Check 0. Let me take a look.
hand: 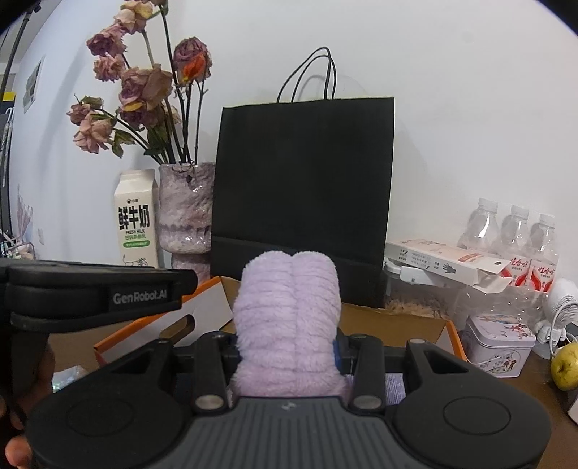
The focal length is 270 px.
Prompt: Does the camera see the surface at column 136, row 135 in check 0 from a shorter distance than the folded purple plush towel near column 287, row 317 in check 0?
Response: No.

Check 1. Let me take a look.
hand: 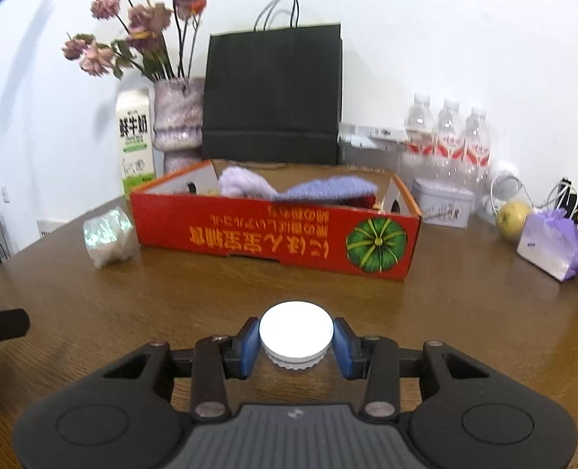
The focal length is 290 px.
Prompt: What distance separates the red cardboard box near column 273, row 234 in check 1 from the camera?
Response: Approx. 28.6 cm.

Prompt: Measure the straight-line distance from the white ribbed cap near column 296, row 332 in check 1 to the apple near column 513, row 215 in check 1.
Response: Approx. 43.7 cm.

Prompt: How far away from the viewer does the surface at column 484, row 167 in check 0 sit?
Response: Approx. 31.7 cm.

